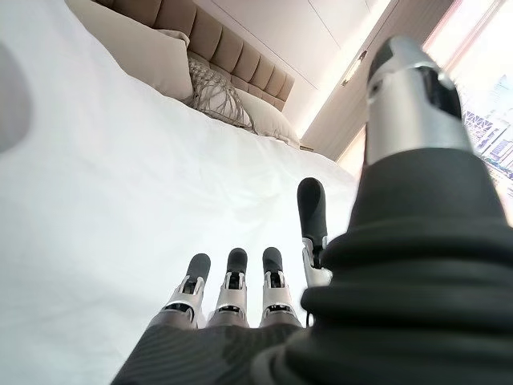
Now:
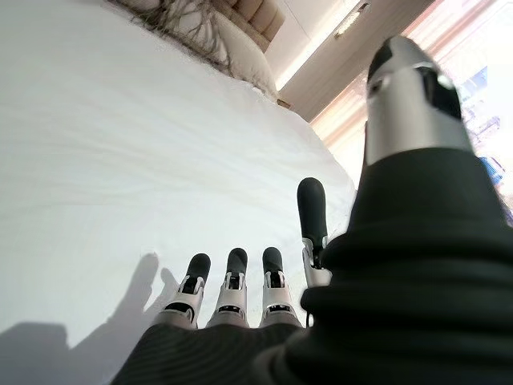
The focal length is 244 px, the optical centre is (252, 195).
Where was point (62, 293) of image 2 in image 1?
[163, 291]
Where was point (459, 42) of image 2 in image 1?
[467, 61]
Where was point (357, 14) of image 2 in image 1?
[358, 61]
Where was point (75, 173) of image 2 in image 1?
[160, 214]
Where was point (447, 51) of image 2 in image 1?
[458, 72]
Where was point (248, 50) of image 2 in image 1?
[266, 111]
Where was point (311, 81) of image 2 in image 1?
[329, 125]
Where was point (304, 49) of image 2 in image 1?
[316, 100]
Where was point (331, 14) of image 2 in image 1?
[335, 67]
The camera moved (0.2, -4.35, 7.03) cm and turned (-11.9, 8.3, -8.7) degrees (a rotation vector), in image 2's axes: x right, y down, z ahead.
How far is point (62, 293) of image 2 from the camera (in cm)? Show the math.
Same point in image 1: (163, 291)
Lens distortion: small
With the camera's turn undone = (163, 291) rotated by (11.9, -8.3, 8.7) degrees = (116, 224)
Disparity in y = 224 − 293 = -69 px
Pixels from centre = 224 − 195 = 29 px
Depth = (focal length × move down − pixels from centre × move ahead) / disparity = (244 × (-4.35) − 29 × 7.03) / (-69) = (-1061.4 − 203.87) / (-69) = -1265.27 / (-69) = 18.3 cm
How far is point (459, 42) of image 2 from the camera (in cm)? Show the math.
Same point in image 1: (467, 61)
Lens distortion: small
With the camera's turn undone = (467, 61) rotated by (11.9, -8.3, 8.7) degrees = (453, 42)
Disparity in x = 453 − 459 = -6 px, too small to triangulate
Depth by eye ≈ 209.5 cm
